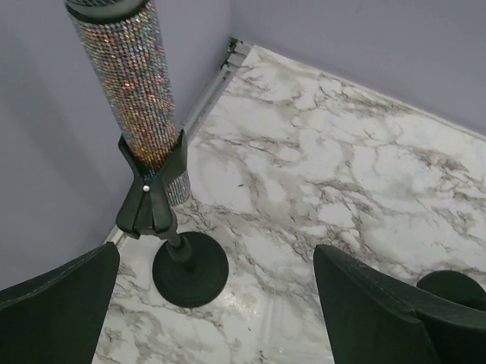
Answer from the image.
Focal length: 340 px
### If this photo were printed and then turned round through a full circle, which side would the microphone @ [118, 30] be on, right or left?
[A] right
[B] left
[B]

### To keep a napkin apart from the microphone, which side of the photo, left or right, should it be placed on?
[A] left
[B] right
[B]

